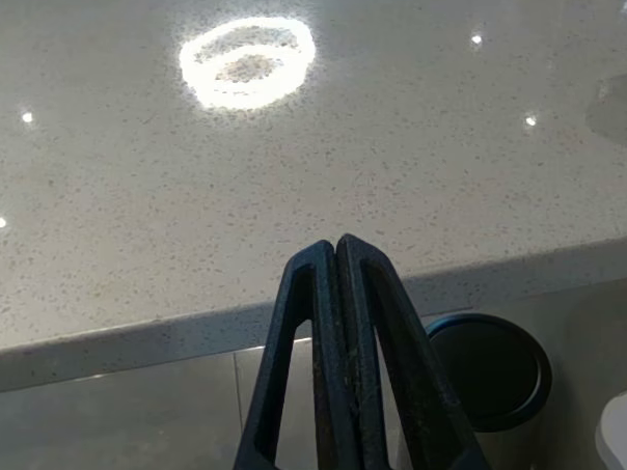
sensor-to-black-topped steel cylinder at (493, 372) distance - 916 millimeters
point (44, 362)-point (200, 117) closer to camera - point (44, 362)
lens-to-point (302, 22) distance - 594 millimeters
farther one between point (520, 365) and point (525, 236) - point (520, 365)
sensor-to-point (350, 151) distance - 465 millimeters
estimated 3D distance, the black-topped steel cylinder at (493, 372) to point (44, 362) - 687 millimeters
